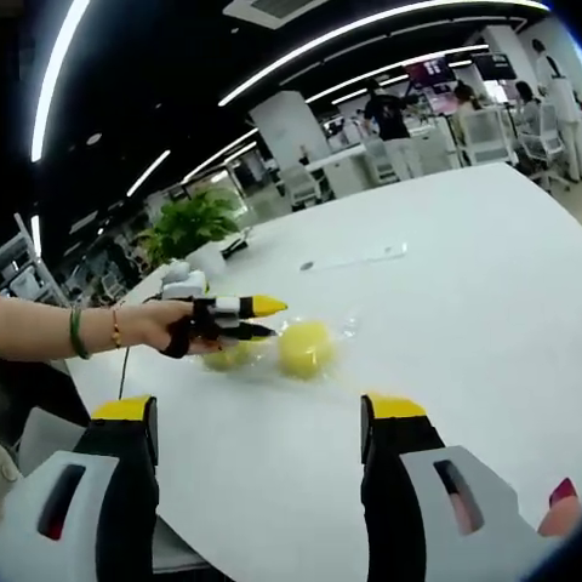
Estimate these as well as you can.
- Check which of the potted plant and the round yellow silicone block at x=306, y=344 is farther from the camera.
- The potted plant.
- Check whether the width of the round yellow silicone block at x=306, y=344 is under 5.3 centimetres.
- No.
